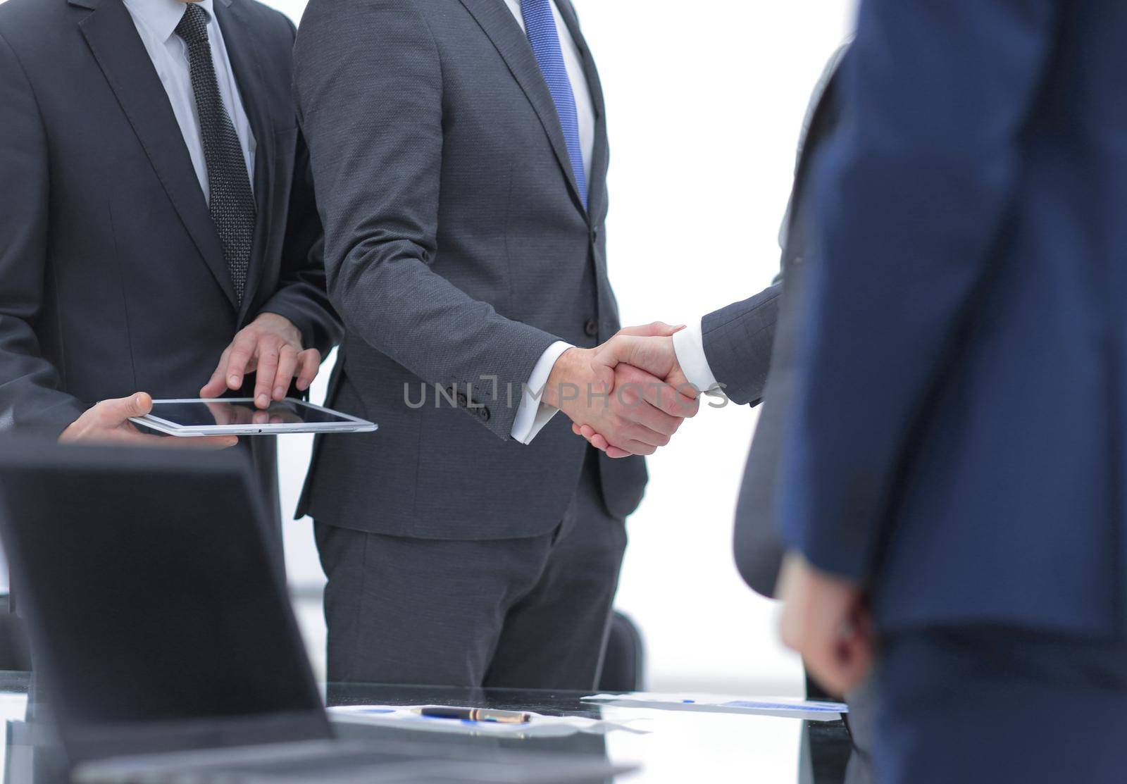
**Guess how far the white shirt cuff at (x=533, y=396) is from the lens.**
231.8 centimetres from the camera.

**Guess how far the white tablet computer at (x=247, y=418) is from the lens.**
222.9 centimetres from the camera.

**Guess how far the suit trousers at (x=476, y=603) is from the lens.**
240.5 centimetres from the camera.

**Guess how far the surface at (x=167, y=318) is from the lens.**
245.0 centimetres from the camera.

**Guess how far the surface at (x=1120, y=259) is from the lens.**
141.5 centimetres from the camera.

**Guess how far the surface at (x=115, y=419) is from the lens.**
223.0 centimetres from the camera.

